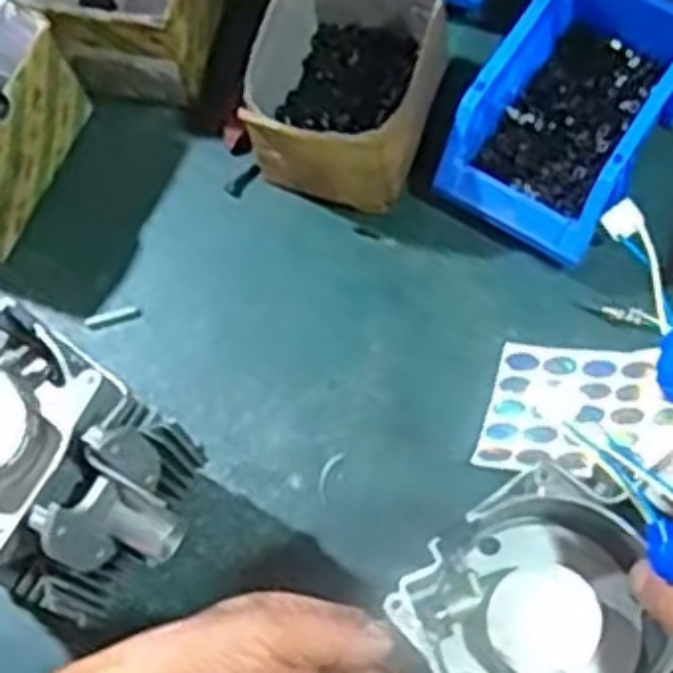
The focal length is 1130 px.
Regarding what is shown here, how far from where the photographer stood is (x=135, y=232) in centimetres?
81.6

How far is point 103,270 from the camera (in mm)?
810

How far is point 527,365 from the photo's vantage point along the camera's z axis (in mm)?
734

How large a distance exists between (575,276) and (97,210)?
0.337 meters

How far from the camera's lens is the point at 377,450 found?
733 millimetres

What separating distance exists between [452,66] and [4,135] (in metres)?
0.309

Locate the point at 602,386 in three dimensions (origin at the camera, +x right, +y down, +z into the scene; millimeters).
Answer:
(171, 32, 709)

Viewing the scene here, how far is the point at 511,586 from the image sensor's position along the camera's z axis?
49.6cm

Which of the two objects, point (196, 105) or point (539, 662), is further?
point (196, 105)

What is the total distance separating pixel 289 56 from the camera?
2.760ft

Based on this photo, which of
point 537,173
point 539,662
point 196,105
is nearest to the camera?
point 539,662

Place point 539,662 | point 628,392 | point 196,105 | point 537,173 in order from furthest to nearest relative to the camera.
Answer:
point 196,105, point 537,173, point 628,392, point 539,662

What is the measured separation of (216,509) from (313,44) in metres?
0.345

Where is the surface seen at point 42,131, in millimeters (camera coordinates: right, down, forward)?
(-196, -137, 801)

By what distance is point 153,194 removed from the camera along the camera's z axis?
32.35 inches

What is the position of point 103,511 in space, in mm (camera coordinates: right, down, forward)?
(-111, 85, 555)

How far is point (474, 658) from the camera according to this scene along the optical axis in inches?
20.06

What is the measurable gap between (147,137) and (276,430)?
23.6 centimetres

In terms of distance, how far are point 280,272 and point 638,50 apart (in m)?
0.297

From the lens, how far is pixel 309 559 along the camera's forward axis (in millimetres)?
722

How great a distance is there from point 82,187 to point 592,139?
361 mm

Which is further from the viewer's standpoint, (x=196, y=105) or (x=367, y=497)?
(x=196, y=105)
